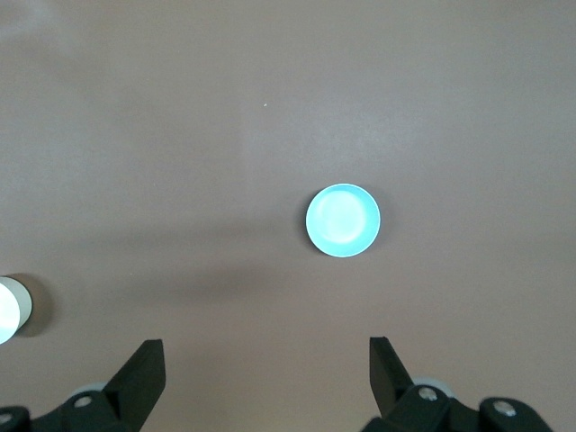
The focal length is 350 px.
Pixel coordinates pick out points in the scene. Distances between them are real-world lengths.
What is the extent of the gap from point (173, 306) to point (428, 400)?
59.2cm

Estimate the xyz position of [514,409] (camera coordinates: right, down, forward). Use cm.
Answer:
(6.0, 5.2, 9.3)

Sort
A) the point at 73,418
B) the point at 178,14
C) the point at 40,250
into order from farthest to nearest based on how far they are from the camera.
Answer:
the point at 40,250, the point at 178,14, the point at 73,418

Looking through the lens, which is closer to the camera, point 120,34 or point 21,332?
point 120,34

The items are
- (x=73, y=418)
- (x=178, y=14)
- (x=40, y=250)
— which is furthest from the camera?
(x=40, y=250)

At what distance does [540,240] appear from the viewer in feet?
2.002

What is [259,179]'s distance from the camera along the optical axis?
1.961 feet

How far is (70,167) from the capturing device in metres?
0.594

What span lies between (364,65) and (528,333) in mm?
564

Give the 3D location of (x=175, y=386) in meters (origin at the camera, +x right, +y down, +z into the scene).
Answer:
(-0.213, 0.316, 0.645)

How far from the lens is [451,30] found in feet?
1.859

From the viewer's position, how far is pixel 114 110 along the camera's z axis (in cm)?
58.3

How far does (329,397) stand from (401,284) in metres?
0.252

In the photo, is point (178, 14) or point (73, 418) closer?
point (73, 418)

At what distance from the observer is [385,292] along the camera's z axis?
2.046ft

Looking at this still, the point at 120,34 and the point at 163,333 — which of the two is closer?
the point at 120,34

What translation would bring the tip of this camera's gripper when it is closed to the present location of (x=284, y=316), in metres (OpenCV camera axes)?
(0.001, 0.119, 0.465)

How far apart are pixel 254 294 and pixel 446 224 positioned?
36.2cm

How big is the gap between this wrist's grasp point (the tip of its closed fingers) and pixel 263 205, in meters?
0.448

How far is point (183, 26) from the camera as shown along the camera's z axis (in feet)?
1.856

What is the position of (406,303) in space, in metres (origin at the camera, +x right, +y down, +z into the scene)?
(0.209, 0.156, 0.626)

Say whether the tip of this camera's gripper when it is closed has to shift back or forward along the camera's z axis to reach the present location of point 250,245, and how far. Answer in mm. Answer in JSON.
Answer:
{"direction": "forward", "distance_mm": 448}

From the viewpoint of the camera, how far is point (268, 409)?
2.139ft

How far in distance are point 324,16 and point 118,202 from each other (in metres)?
0.466

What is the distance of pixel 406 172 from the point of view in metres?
0.597

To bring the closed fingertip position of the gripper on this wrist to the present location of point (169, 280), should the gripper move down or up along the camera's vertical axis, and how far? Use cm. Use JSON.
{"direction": "down", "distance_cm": 5.2}

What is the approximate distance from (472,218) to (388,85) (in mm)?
271
